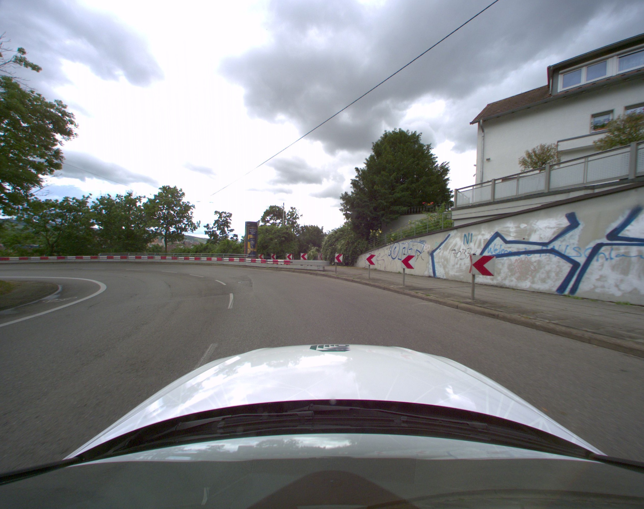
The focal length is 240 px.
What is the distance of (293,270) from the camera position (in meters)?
18.2

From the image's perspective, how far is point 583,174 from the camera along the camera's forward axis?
303 inches

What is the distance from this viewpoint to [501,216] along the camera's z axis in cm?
933

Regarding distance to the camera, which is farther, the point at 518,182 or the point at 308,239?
the point at 308,239

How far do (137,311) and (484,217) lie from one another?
13614mm

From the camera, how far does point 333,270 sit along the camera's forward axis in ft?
54.1

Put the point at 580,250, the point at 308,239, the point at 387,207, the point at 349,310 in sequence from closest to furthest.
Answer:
1. the point at 349,310
2. the point at 580,250
3. the point at 387,207
4. the point at 308,239

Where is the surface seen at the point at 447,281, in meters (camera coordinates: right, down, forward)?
(5.35, 1.26, 10.68)

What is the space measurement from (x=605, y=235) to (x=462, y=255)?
15.0 feet

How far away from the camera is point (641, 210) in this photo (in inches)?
238

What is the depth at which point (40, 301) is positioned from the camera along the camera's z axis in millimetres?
10205

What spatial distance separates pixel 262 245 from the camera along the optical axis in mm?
32737

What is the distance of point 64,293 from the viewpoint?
1222cm

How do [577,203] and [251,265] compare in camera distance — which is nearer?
[577,203]

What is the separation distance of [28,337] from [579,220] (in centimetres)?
1425

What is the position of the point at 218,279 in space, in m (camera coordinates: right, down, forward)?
(-6.81, 1.64, 15.12)

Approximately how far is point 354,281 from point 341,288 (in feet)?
6.16

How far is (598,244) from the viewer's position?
6705 mm

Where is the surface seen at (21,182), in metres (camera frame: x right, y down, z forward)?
(-13.31, -3.05, 10.53)

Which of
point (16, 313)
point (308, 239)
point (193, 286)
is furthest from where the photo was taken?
point (308, 239)

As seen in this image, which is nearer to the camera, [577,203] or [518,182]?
[577,203]

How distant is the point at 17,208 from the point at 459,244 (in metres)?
23.4

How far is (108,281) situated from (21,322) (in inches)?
492
